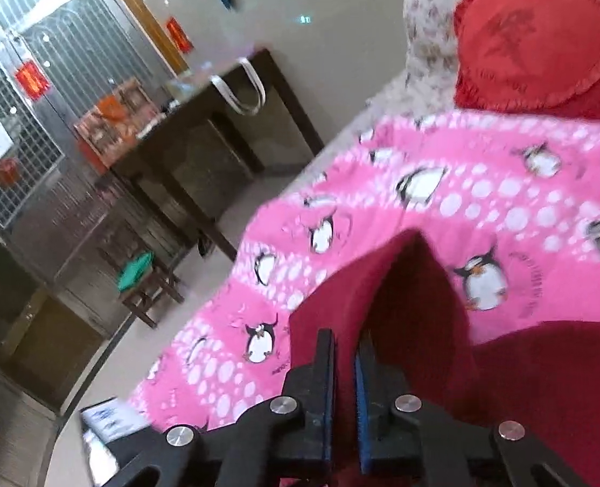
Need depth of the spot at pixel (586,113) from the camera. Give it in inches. The camera is 13.0 inches from the spot at pixel (586,113).
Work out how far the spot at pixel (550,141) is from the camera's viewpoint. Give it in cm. Somewhere near 24.7 centimetres.
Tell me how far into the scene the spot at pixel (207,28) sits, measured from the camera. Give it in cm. 163.0 centimetres or so.
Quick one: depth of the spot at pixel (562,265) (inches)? Approximately 6.9 inches.
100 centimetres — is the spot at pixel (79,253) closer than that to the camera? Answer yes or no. no
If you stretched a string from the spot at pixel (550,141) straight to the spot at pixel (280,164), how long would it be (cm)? ~214.8 centimetres
